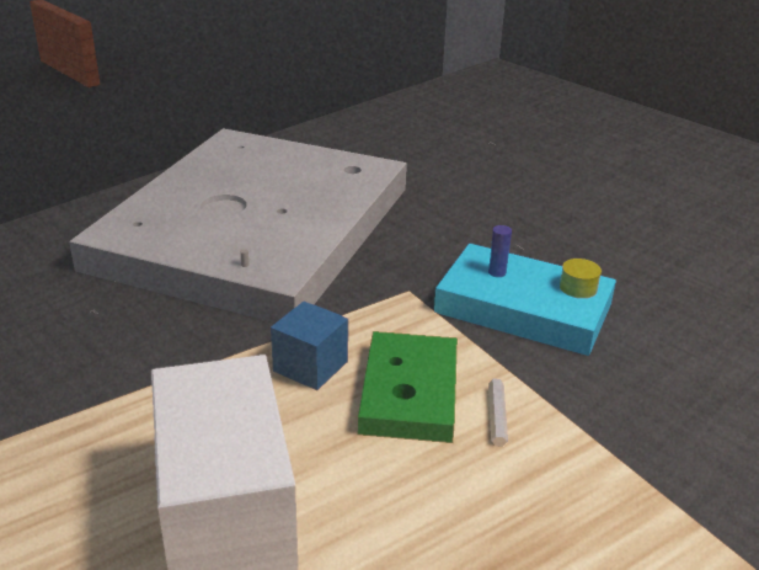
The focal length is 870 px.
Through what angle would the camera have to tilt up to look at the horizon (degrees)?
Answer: 33
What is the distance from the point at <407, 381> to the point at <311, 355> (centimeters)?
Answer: 4.4
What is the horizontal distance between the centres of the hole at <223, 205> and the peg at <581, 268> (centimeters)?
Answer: 20.3
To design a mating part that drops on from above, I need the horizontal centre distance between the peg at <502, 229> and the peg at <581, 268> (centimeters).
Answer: 4.1
